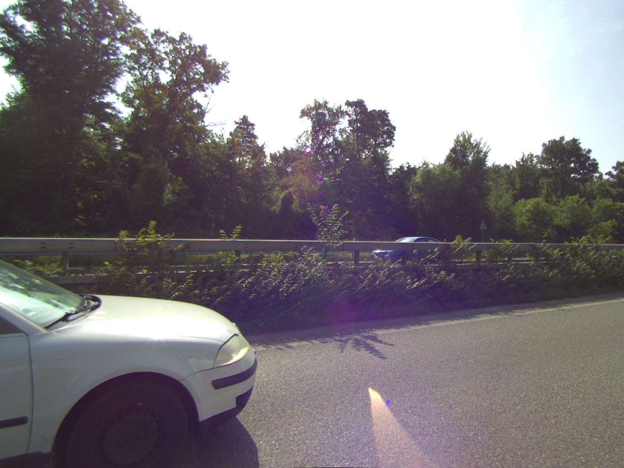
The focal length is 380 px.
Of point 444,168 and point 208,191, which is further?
point 444,168

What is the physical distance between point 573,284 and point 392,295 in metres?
6.57

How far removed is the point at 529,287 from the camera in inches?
372

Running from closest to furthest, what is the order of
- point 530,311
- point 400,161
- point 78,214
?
point 530,311, point 78,214, point 400,161

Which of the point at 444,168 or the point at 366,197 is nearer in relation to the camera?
the point at 444,168

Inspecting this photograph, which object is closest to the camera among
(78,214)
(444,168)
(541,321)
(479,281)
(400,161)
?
(541,321)

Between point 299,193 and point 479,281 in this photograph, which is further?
point 299,193

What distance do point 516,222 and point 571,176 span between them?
27.7 metres

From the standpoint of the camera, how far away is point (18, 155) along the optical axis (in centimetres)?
3055

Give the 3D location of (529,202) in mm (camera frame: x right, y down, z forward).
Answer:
(32236, -4514, 55081)

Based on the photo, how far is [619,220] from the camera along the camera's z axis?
71633 millimetres

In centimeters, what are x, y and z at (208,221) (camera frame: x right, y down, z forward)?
(-922, -105, 3497)

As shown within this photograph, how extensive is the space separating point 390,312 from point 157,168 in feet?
91.0

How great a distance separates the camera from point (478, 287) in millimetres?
8716

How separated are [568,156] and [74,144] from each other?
244ft

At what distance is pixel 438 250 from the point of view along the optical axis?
30.6ft

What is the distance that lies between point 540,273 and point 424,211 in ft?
103

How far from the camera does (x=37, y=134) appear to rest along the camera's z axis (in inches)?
1171

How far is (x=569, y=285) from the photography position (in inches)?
402

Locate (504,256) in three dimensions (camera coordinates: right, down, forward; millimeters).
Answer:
(5212, 583, 10057)

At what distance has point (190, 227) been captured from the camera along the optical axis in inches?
1261

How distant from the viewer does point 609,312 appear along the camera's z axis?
24.3 ft

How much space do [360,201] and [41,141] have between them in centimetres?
3039
